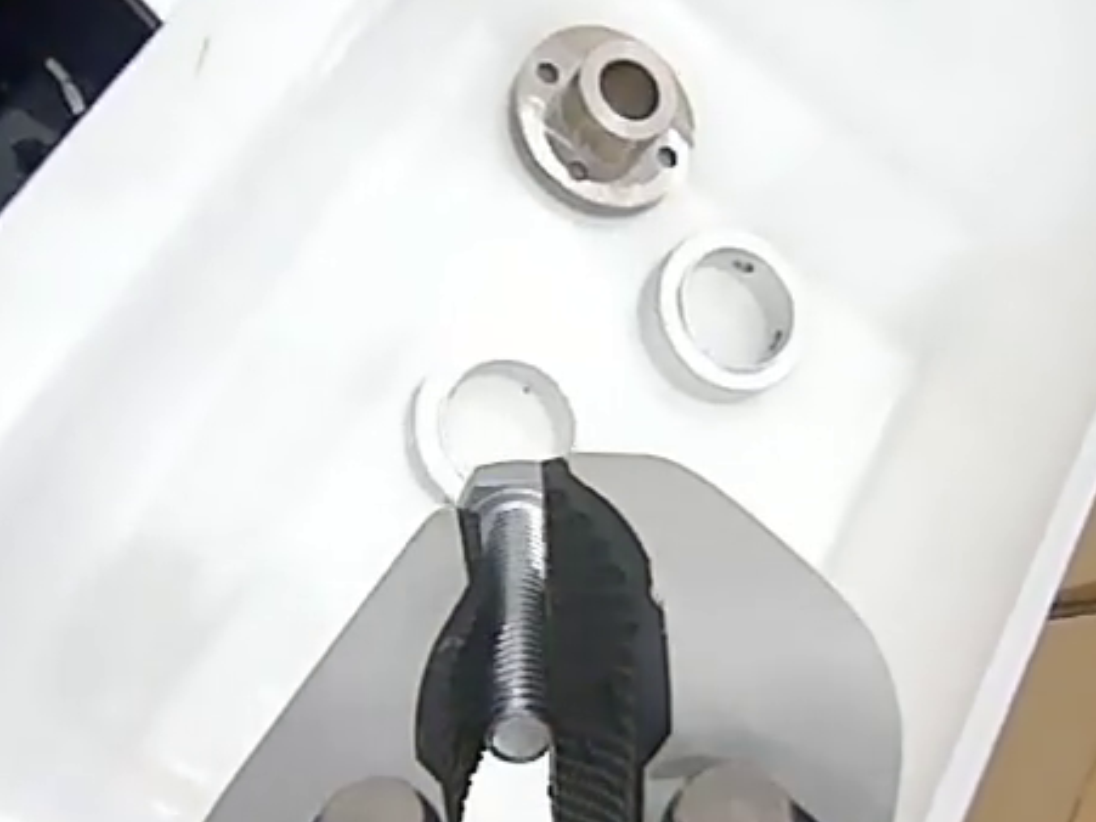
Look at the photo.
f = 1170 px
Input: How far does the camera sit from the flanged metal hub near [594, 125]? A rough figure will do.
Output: Approximately 32 centimetres.
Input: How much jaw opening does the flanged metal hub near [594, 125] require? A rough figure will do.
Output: Around 5 centimetres, I'd say.
